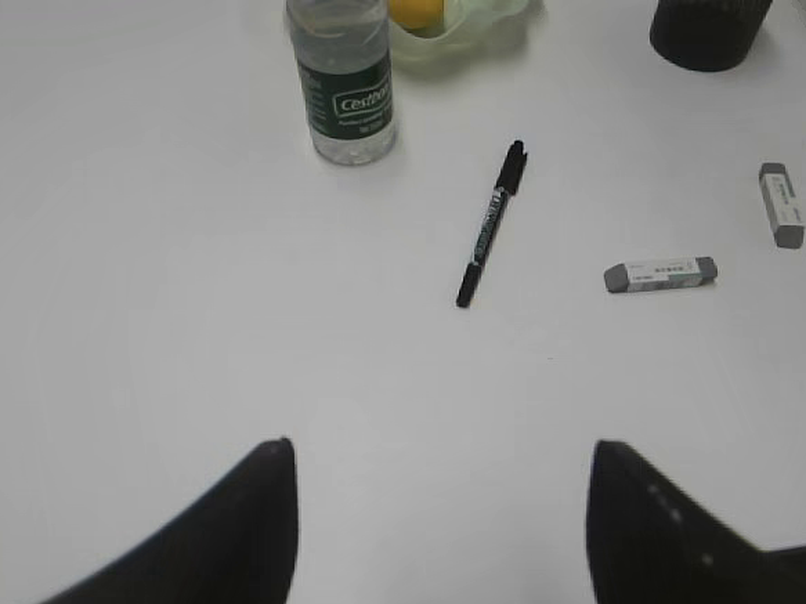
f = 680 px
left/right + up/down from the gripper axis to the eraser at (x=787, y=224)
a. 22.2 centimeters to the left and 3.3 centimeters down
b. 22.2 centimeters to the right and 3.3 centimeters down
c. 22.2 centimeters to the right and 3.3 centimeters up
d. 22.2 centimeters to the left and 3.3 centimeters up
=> b. 22.2 centimeters to the right and 3.3 centimeters down
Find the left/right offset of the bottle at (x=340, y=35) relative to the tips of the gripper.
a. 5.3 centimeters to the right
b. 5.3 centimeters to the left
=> b. 5.3 centimeters to the left
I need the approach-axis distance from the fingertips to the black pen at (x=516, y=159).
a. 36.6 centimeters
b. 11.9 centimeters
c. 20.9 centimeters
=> a. 36.6 centimeters
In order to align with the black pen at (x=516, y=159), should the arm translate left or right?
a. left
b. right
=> b. right
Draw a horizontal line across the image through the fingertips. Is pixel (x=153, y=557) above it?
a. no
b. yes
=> a. no
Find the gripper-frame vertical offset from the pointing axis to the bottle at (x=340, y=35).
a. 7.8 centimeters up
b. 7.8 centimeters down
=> a. 7.8 centimeters up
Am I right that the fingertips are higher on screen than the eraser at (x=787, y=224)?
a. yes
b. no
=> b. no
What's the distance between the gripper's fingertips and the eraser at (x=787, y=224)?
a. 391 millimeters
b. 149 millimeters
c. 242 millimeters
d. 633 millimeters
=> a. 391 millimeters
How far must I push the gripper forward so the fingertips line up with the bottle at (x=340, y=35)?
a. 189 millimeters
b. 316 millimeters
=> b. 316 millimeters
